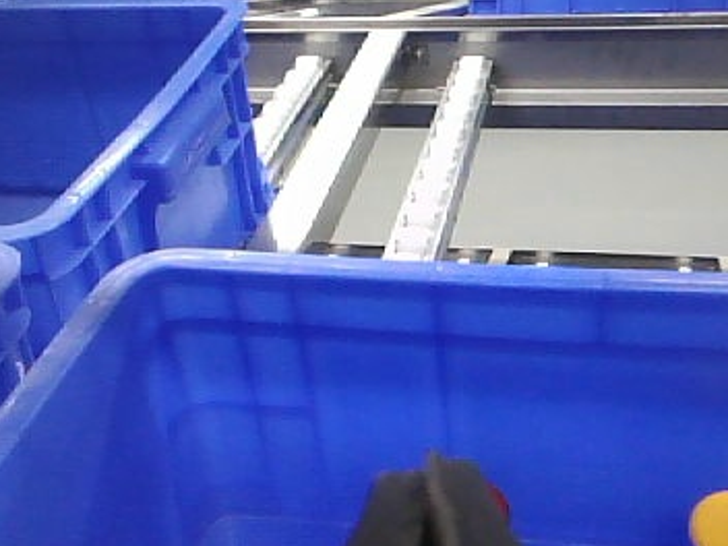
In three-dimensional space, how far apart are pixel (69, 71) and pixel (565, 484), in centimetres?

52.3

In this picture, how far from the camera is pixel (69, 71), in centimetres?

79.9

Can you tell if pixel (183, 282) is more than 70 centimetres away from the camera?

Nope.

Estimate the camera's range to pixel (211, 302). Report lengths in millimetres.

462

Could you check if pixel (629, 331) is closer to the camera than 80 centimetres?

Yep.

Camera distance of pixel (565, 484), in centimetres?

47.6

